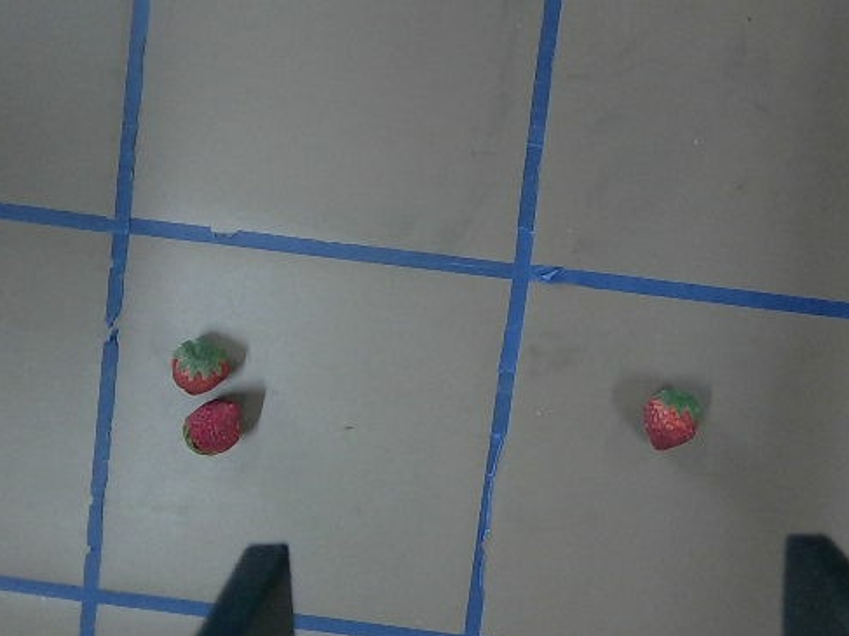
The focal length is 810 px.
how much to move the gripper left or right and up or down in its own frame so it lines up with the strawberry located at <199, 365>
Shift 0.173 meters left and 0.031 meters down.
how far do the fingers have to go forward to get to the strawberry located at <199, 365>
0.305 meters along the approach axis.
